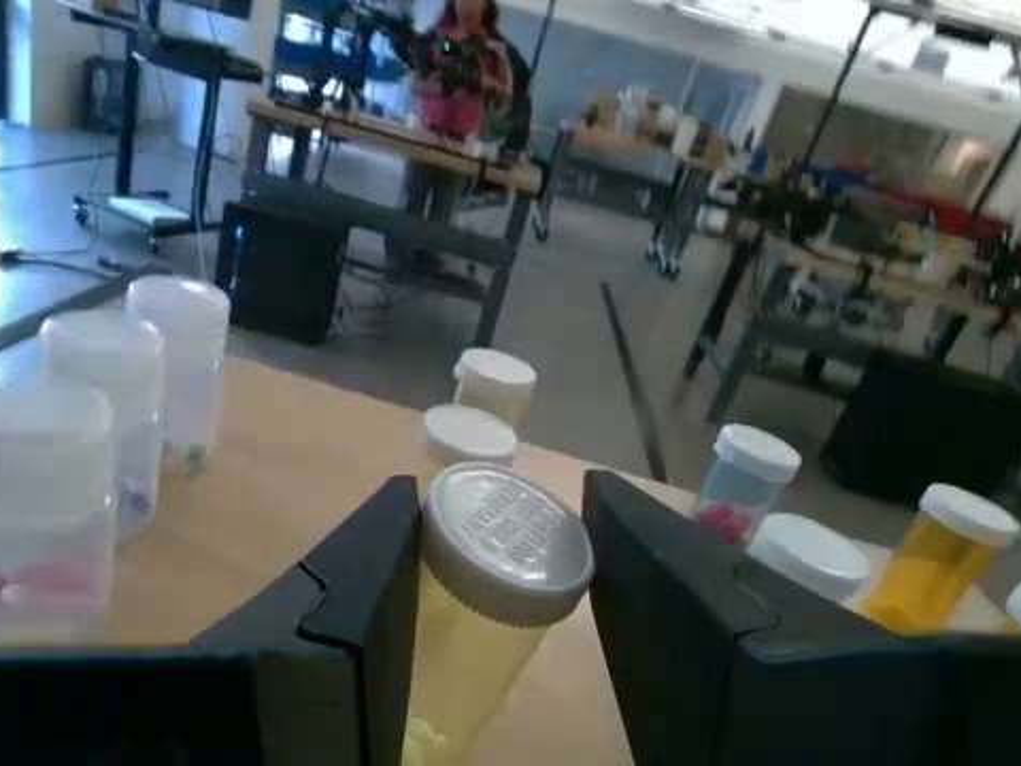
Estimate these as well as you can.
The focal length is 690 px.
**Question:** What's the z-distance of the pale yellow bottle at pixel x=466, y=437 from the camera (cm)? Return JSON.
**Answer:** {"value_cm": 18.4}

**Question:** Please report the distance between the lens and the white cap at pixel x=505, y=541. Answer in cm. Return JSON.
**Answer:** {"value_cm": 9.6}

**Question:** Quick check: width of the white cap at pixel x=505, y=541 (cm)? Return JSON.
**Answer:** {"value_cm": 2.5}

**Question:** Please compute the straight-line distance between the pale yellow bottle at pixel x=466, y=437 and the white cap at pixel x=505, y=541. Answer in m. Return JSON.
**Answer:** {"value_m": 0.089}

